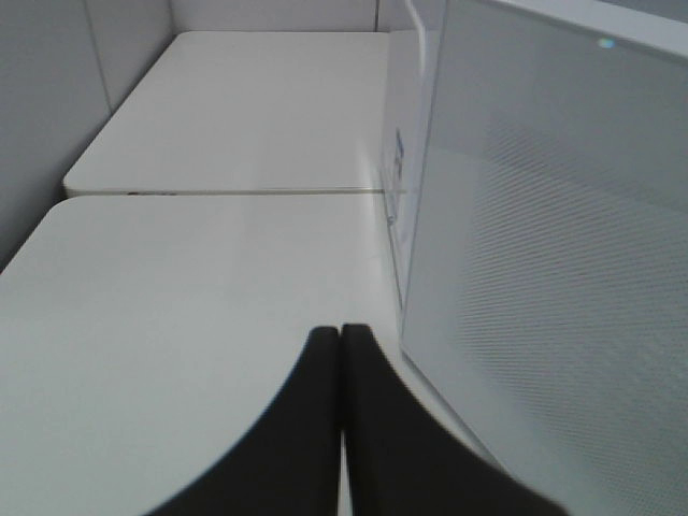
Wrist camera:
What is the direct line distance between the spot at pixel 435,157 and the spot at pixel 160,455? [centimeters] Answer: Straight line: 24.3cm.
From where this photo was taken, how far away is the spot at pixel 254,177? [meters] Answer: I'd estimate 0.595m.
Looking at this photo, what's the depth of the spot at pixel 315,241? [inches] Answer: The spot at pixel 315,241 sits about 19.7in away.
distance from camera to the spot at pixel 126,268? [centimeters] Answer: It's 47.0cm away.
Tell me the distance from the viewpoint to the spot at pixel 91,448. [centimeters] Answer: Looks like 33.1cm.
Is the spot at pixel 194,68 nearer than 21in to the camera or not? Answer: No
